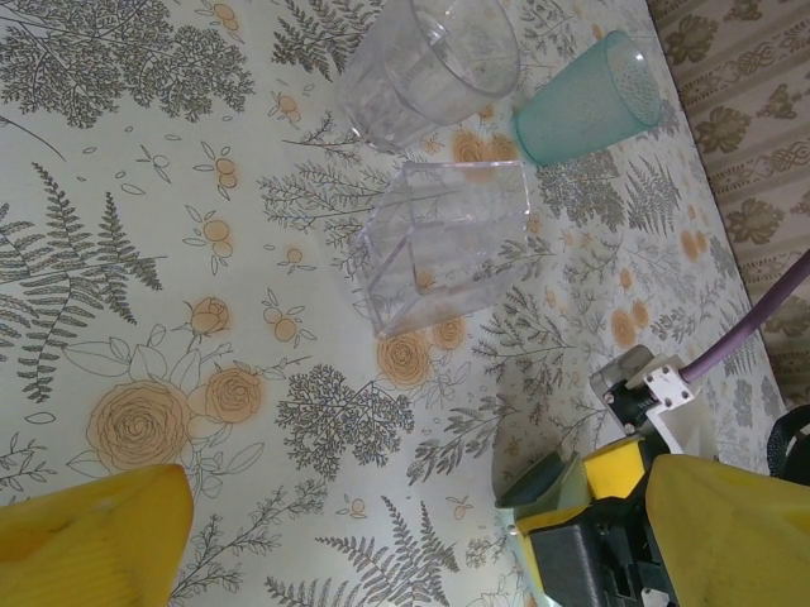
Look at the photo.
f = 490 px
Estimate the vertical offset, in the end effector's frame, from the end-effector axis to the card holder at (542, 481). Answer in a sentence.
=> The up/down move of the end effector in its own frame that lines it up with the card holder at (542, 481) is 17.7cm down.
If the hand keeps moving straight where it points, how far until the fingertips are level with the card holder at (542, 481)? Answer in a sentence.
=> Along where the gripper points, the separation between its tips and the card holder at (542, 481) is 17.4cm.
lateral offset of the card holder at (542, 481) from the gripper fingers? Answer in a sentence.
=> Laterally, the card holder at (542, 481) lies away from the gripper tips by 8.6cm to the right.
